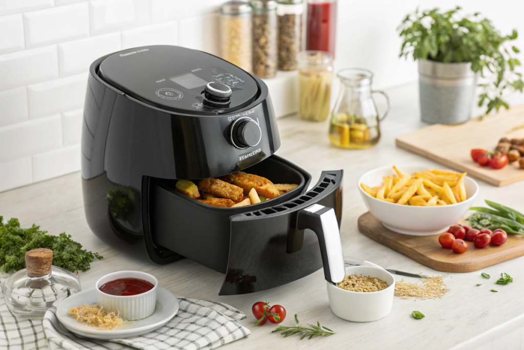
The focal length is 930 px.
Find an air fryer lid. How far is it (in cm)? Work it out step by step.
Pixel: (178, 78)
Edge pixels: (100, 67), (258, 92)
Apparent size = sqrt((258 - 100)**2 + (92 - 67)**2) = 160 px
Actual size ~ 22.8 cm
Distance from the camera = focal length * actual size / apparent size = 930 * 22.8 / 160 = 132.5 cm
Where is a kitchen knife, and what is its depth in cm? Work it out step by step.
Pixel: (396, 272)
Edge pixels: (344, 263), (427, 276)
Apparent size = sqrt((427 - 344)**2 + (276 - 263)**2) = 84 px
Actual size ~ 12.0 cm
Distance from the camera = focal length * actual size / apparent size = 930 * 12.0 / 84 = 132.9 cm
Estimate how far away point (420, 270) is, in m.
1.353
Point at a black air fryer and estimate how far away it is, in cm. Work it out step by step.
Pixel: (195, 144)
Edge pixels: (90, 77), (340, 281)
Apparent size = sqrt((340 - 90)**2 + (281 - 77)**2) = 323 px
Actual size ~ 43.7 cm
Distance from the camera = focal length * actual size / apparent size = 930 * 43.7 / 323 = 125.8 cm
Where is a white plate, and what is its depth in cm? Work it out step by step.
Pixel: (127, 329)
Edge pixels: (58, 317), (176, 313)
Apparent size = sqrt((176 - 58)**2 + (317 - 313)**2) = 118 px
Actual size ~ 15.1 cm
Distance from the camera = focal length * actual size / apparent size = 930 * 15.1 / 118 = 119.0 cm
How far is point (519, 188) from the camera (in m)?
1.609
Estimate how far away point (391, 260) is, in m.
1.380
